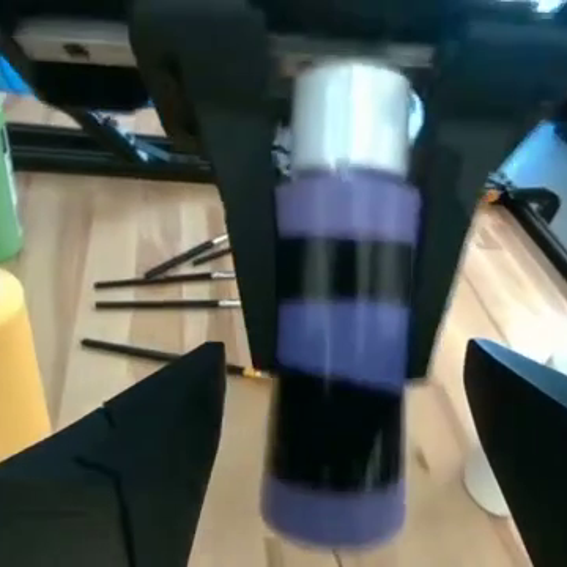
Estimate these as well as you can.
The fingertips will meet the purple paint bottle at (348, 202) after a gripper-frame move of 0.3 cm left, 3.5 cm up and 0.3 cm forward.
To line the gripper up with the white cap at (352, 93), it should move 0.2 cm left and 5.5 cm up.
